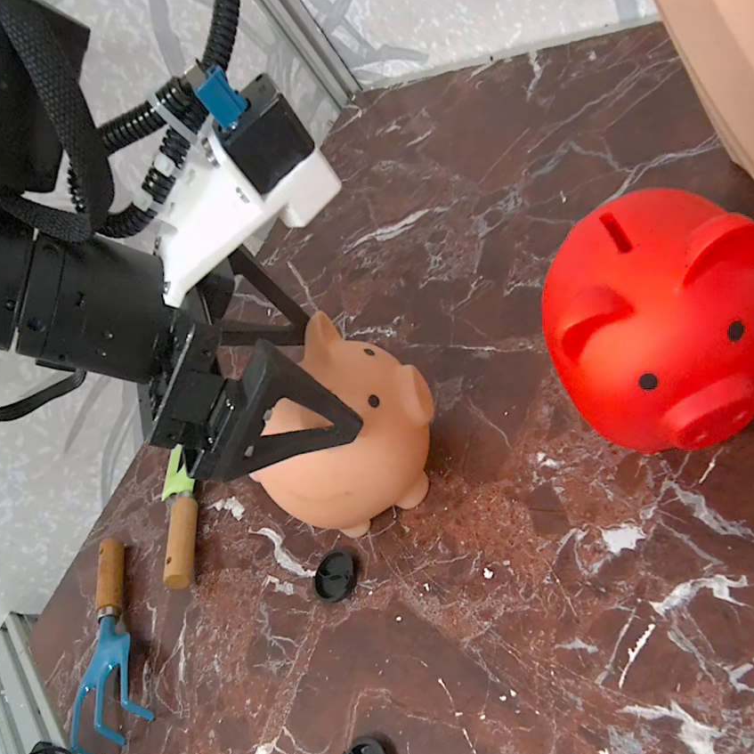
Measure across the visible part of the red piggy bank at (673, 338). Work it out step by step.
True span: about 11.1 cm
Edges: (616, 200), (717, 442)
Span in the image = sqrt((717 - 616)^2 + (442 - 200)^2) = 262 px
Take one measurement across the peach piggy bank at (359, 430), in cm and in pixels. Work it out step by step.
True span: about 10.5 cm
Edges: (324, 527), (387, 354)
Span in the image = sqrt((387 - 324)^2 + (527 - 354)^2) = 184 px
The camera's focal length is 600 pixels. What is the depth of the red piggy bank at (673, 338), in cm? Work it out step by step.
Distance = focal length * true span / span in the image = 600 * 11.1 / 262 = 25.4 cm
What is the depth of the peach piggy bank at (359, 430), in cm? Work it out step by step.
Distance = focal length * true span / span in the image = 600 * 10.5 / 184 = 34.2 cm
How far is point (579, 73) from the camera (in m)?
0.497
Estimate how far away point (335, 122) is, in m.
0.736
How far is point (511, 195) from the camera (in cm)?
48.2
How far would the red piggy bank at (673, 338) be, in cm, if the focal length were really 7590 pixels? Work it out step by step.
Distance = focal length * true span / span in the image = 7590 * 11.1 / 262 = 321.6 cm
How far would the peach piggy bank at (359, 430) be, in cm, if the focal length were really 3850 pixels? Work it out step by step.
Distance = focal length * true span / span in the image = 3850 * 10.5 / 184 = 219.7 cm
